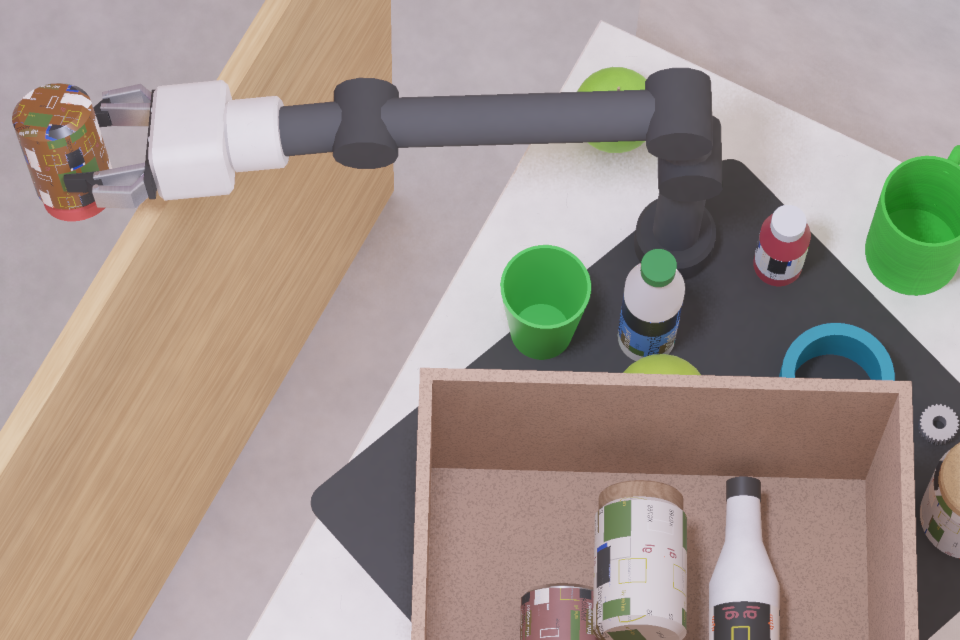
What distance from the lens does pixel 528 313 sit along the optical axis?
115.29 inches

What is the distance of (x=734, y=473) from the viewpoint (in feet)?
9.41

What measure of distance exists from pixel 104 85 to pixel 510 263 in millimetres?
1022

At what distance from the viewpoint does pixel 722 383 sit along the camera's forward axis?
8.779 feet

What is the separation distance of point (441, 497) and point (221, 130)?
15.12 inches

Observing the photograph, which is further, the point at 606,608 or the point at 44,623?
the point at 44,623

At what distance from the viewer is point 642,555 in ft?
8.93

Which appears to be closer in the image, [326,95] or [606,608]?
[606,608]

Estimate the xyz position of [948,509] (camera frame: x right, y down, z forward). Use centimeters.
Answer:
(39.5, 16.0, 277.6)

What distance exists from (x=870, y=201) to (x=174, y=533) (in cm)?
88.3

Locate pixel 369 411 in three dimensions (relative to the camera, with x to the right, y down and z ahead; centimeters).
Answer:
(-12.0, 10.0, 358.9)

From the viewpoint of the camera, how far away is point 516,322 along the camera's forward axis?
9.289ft

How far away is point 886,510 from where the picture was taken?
273.2 centimetres

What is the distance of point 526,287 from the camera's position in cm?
289.7

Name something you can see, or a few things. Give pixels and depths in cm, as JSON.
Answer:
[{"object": "gear", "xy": [944, 418], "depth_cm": 289.1}, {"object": "bottle", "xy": [782, 246], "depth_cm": 287.6}]

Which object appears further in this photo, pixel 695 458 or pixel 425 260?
pixel 425 260

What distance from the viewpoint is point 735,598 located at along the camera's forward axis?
277.4 cm

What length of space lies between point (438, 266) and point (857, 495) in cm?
89.3
